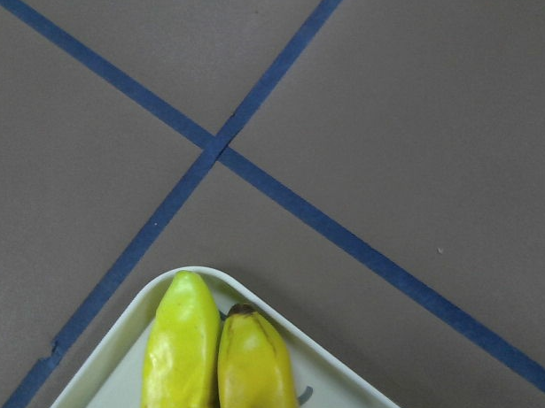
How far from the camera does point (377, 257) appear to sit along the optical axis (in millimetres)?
209

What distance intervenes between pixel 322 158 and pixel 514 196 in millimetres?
100

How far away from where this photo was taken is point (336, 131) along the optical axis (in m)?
0.224

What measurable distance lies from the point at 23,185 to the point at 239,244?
127mm

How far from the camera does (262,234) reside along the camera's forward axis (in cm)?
21.5

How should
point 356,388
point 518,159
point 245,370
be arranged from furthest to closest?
1. point 518,159
2. point 356,388
3. point 245,370

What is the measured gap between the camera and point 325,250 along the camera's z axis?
0.694 feet

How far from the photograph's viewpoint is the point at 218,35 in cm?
24.1

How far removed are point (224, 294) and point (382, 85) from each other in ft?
0.462

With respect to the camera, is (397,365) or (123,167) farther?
(123,167)

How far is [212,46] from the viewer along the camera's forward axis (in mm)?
240

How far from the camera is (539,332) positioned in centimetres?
19.7

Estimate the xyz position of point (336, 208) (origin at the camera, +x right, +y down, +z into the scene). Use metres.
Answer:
(0.033, 0.002, 0.216)

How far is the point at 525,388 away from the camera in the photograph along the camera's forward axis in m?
0.192

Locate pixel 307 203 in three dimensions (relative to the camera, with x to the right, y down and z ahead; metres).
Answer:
(0.018, 0.000, 0.217)

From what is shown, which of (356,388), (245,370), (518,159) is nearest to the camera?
(245,370)

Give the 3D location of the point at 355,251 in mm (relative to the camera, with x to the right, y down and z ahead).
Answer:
(43, 24, 210)

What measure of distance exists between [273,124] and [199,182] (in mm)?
52

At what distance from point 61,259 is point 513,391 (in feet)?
0.772

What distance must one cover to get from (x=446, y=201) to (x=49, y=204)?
21.3cm

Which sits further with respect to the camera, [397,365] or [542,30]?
[542,30]

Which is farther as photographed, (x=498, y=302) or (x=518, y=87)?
(x=518, y=87)

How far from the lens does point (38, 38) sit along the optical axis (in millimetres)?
249
